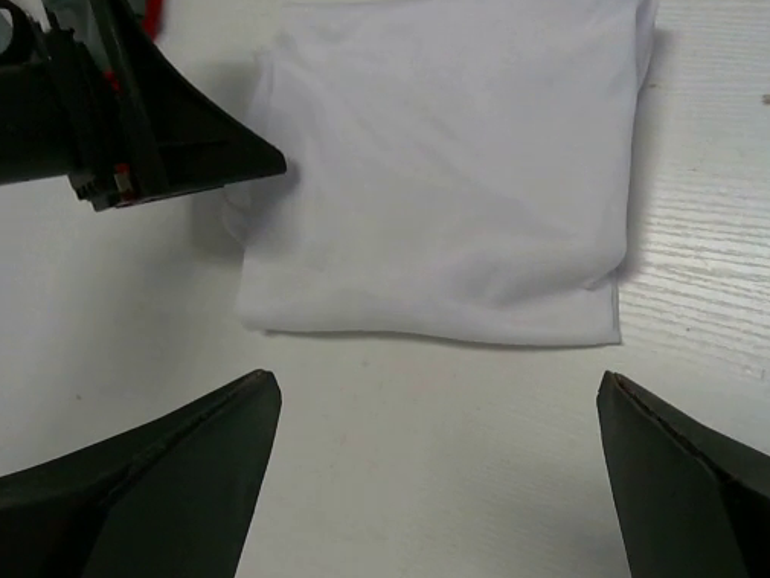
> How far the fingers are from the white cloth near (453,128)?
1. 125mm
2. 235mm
2
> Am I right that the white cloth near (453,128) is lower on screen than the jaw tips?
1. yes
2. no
2
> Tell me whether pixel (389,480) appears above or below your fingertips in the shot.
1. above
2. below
2
